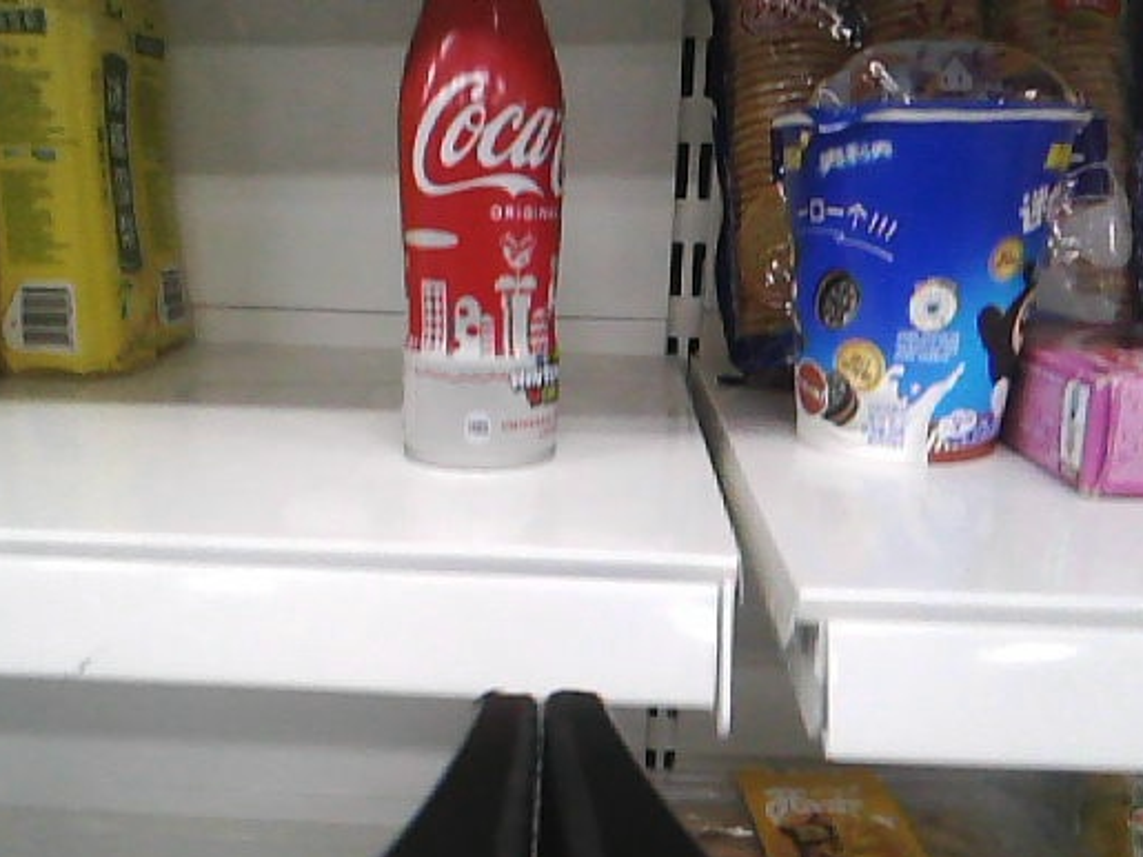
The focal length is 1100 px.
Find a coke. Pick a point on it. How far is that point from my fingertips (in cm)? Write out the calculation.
Where the fingertips would meet: at (538, 770), depth ≈ 12.0 cm
Coke: at (482, 89), depth ≈ 31.7 cm
Forward = object depth − fingertip depth = 31.7 − 12.0 = 19.7 cm
Right of the fingertips ≈ -1.6 cm
Down from the fingertips ≈ -14.7 cm
Distance = √(forward² + right² + down²) = √(19.7² + (-1.6)² + (-14.7)²) = 24.6 cm
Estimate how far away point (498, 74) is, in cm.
31.7
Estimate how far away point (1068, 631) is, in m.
0.232
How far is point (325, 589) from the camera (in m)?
0.267
